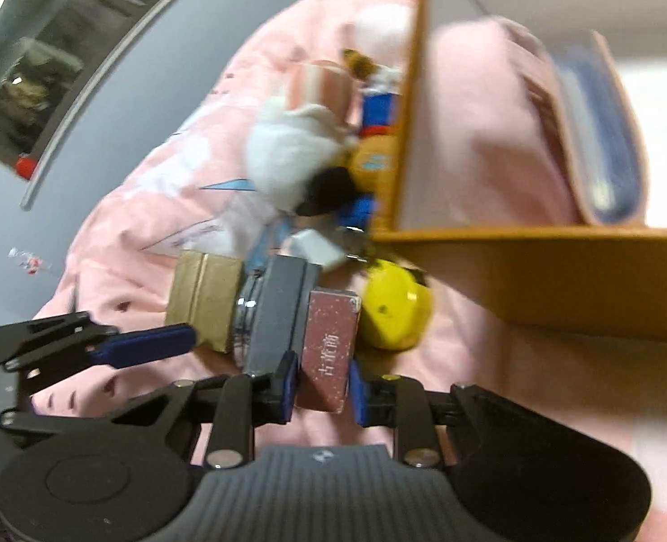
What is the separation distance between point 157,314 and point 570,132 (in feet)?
0.934

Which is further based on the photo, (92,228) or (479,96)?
(92,228)

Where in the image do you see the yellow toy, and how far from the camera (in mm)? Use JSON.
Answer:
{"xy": [394, 307], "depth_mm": 201}

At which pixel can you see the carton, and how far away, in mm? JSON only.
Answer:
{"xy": [331, 352], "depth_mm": 146}

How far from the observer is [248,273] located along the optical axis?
0.701 ft

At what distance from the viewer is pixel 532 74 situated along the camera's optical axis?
0.067 metres

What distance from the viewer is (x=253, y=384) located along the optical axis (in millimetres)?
100

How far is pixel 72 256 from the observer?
34.4 centimetres

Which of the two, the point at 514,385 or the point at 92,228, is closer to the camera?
the point at 514,385

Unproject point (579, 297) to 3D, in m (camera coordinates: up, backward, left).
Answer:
(-0.007, -0.081, -0.073)

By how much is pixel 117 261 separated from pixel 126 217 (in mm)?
43

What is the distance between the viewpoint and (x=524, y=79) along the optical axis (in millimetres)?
67

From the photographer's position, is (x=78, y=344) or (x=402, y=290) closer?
(x=78, y=344)

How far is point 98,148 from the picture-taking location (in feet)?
3.541

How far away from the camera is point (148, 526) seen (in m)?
0.032

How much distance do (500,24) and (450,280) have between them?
0.275ft

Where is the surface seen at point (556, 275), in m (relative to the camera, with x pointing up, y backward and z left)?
(-0.001, -0.072, -0.057)

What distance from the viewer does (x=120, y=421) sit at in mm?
65

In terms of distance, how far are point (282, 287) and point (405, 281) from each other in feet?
0.242
